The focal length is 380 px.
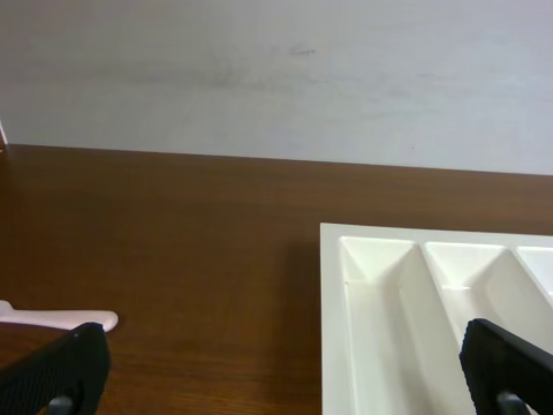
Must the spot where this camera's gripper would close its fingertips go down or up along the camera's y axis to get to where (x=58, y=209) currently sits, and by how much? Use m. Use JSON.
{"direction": "up", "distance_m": 0.032}

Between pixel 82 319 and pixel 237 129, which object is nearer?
pixel 82 319

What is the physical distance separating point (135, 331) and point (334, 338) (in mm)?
170

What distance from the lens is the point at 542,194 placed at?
525 mm

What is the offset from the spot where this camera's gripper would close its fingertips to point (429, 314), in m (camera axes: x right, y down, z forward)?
(0.120, 0.051, 0.199)

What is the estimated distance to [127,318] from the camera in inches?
12.73

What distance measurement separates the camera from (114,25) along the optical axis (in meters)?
0.550

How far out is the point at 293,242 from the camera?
420mm

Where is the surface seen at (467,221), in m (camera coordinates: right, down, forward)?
(0.240, 0.018, 0.461)

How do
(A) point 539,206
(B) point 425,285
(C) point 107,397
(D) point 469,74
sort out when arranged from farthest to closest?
(D) point 469,74 → (A) point 539,206 → (B) point 425,285 → (C) point 107,397

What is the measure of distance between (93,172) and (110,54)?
7.04 inches

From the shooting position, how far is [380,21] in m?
0.509

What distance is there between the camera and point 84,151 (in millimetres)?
647

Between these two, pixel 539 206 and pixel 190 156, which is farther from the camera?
pixel 190 156

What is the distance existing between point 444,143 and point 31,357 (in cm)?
61.0

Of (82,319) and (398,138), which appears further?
(398,138)

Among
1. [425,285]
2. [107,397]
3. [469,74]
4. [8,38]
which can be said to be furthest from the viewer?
[8,38]

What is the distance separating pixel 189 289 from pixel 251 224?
12.5cm

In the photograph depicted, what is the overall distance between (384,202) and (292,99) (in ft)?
0.694

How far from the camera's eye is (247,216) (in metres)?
0.468

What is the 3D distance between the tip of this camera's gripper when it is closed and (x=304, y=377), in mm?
202

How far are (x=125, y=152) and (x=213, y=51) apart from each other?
0.233 meters

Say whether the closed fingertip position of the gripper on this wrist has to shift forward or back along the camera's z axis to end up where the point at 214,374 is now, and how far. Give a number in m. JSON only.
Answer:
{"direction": "forward", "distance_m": 0.181}

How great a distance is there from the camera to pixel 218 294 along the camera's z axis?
349 mm

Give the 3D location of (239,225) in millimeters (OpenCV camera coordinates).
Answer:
(-44, 21, 450)

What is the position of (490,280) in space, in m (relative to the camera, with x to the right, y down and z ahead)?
(0.198, 0.068, 0.338)

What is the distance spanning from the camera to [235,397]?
10.28 inches
